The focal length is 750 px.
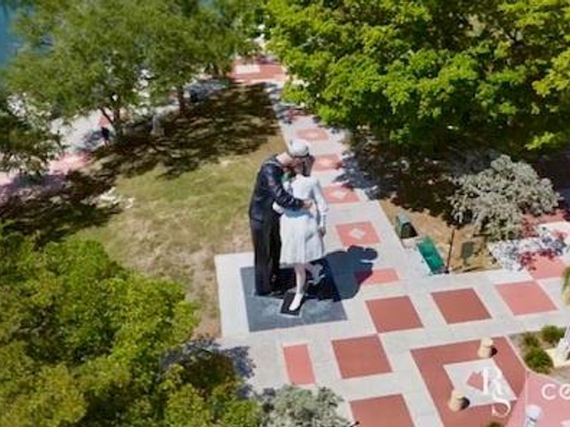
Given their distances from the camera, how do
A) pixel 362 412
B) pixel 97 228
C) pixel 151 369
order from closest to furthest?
pixel 151 369
pixel 362 412
pixel 97 228

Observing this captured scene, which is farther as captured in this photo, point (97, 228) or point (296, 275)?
point (97, 228)

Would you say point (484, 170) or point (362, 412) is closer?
point (362, 412)

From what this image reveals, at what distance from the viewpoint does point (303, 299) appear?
1425 cm

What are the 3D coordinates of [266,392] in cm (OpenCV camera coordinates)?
(-31, 294, 1229)

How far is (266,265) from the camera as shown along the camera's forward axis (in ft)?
45.8

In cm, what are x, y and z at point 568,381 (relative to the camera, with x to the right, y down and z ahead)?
(460, 272, 1209)

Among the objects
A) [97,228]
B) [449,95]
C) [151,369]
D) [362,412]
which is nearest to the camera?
[151,369]

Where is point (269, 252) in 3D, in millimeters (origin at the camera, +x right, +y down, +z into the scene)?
(-281, 712, 13723)

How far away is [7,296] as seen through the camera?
8.99 m

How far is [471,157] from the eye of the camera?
15.8m

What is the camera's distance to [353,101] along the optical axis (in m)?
15.1

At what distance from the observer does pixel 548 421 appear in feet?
36.9

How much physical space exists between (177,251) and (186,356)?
4.02 metres

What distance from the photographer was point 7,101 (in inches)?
687

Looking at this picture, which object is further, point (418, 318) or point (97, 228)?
point (97, 228)

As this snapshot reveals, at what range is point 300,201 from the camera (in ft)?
41.6

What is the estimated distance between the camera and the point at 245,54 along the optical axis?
20765 millimetres

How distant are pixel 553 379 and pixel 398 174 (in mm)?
7590

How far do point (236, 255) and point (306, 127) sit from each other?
23.6 ft

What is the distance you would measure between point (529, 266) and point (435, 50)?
4755 mm

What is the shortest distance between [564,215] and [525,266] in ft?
8.27

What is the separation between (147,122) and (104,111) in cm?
267
